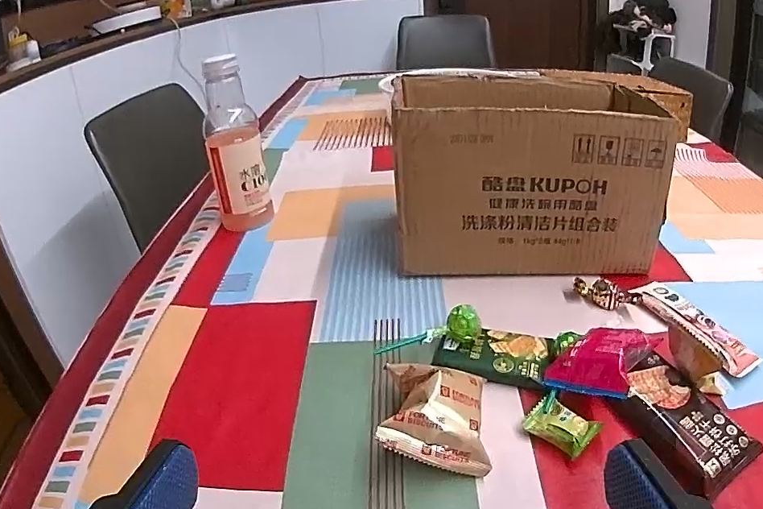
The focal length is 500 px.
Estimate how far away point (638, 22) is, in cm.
190.0
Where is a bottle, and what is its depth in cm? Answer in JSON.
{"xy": [234, 146], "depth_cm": 48.2}
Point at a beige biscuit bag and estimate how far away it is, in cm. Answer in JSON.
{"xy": [435, 425], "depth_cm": 26.2}
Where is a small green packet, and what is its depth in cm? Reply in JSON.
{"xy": [551, 422], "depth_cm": 28.2}
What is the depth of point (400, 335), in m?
0.38
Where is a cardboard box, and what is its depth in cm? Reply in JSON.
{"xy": [547, 175], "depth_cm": 36.6}
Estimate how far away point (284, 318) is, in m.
0.40
